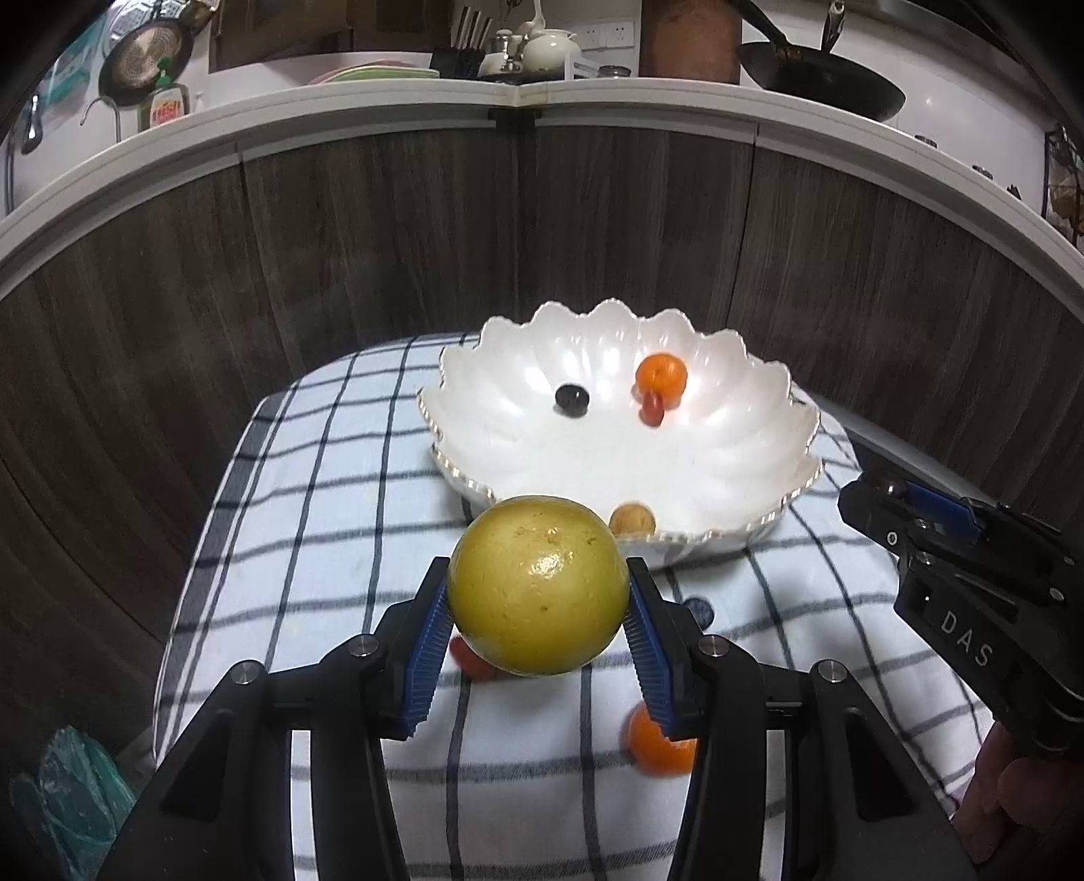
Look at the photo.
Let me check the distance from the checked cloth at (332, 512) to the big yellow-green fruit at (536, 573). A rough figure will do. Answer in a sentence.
The checked cloth at (332, 512) and the big yellow-green fruit at (536, 573) sit about 24 cm from each other.
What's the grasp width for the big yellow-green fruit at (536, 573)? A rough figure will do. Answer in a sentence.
Measured across, the big yellow-green fruit at (536, 573) comes to 4 cm.
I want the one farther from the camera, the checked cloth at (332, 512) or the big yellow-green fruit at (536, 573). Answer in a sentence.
Between the big yellow-green fruit at (536, 573) and the checked cloth at (332, 512), the one that lies farther from the camera is the checked cloth.
